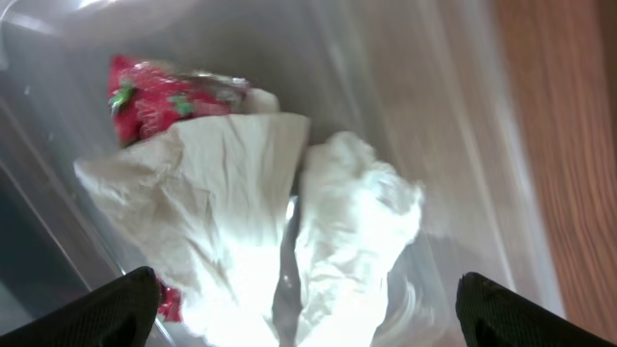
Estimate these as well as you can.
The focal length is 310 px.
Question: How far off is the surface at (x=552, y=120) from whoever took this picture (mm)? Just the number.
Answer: 221

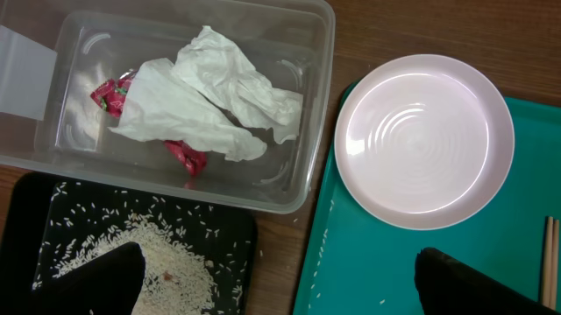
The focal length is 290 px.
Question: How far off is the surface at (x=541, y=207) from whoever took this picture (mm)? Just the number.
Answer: 317

